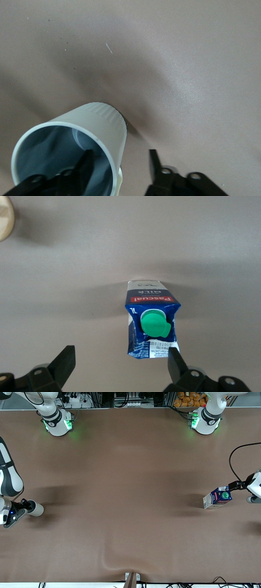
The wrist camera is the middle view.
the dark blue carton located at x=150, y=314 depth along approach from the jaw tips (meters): 0.030
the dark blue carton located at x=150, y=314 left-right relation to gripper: right
